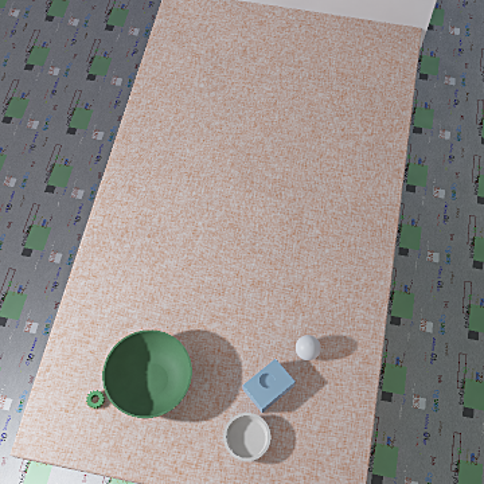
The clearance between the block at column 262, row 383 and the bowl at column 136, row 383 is 7.8cm.
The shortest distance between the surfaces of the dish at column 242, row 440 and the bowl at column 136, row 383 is 7.5cm.
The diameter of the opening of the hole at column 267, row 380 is 2.4cm.
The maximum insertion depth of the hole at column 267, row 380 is 0.6cm.
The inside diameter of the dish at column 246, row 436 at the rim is 6.2cm.
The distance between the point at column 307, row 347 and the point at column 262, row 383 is 8.8cm.
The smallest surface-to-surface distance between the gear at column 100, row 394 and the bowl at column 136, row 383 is 2.1cm.
